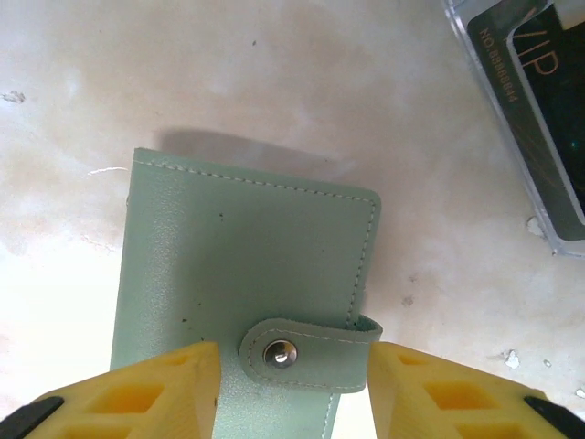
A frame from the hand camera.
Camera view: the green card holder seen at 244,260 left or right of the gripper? Left, I think.
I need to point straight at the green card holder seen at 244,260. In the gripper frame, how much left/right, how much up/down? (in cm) The gripper should go 1.4 cm to the left and 2.0 cm up.
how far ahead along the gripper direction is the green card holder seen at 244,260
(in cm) Something like 1.6 cm.
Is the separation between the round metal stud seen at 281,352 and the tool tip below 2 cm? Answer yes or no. yes
